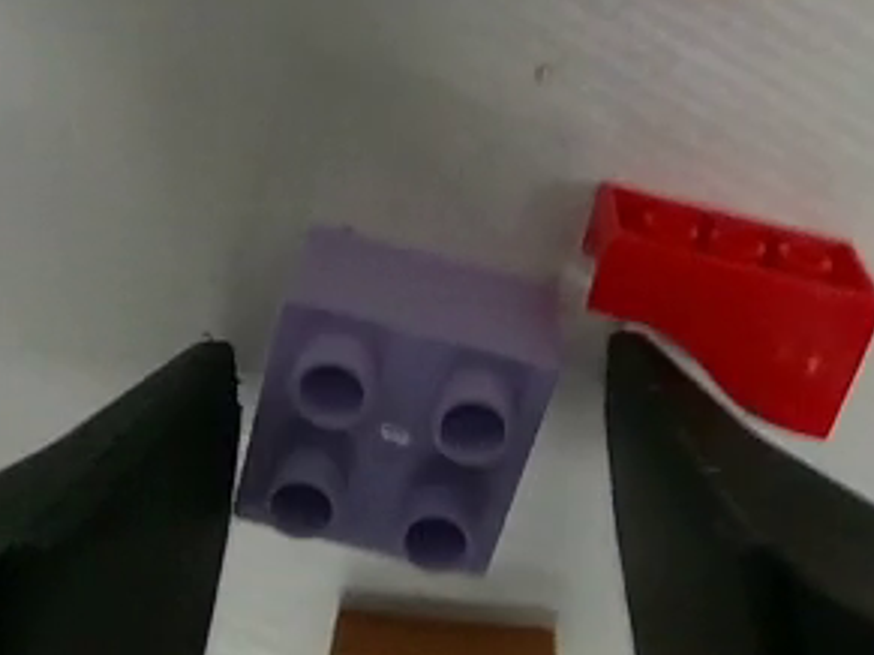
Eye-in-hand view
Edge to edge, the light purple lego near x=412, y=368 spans three centimetres.
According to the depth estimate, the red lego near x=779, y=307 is thirteen centimetres from the camera.
